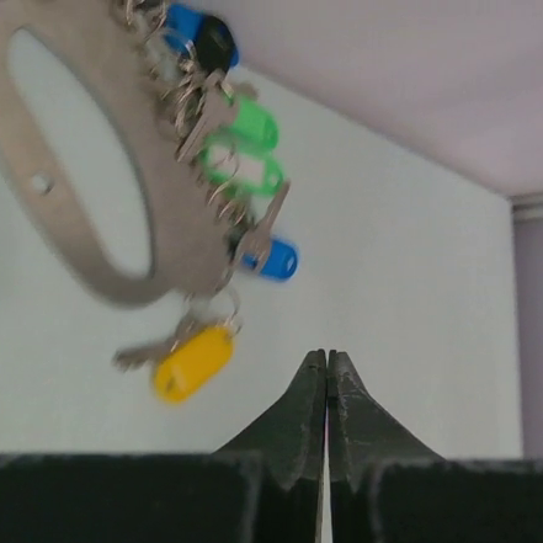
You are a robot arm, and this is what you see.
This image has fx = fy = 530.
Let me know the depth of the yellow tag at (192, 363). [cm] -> Close to 23.8cm.
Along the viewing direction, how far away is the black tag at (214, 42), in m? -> Close to 0.251m.
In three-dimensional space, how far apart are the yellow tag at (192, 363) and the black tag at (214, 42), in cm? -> approx 15.2cm
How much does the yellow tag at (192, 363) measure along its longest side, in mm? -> Estimated 46mm.
